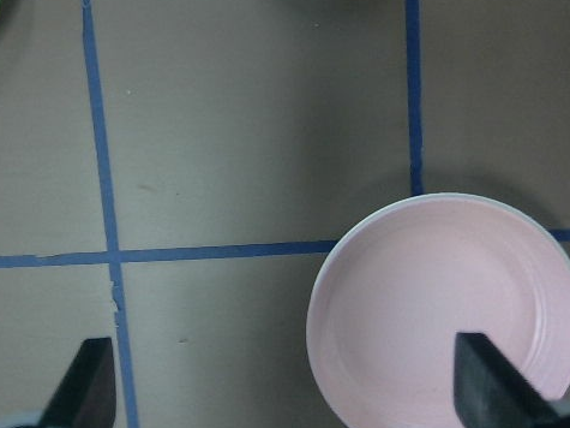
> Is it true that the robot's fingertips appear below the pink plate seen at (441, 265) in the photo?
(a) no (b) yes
b
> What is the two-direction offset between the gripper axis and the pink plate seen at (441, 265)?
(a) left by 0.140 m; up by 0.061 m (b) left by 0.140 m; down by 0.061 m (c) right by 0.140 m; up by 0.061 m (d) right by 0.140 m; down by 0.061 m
d
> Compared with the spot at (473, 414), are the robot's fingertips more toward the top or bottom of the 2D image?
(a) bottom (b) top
b
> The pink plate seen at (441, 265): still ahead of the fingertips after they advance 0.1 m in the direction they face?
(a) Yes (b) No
a
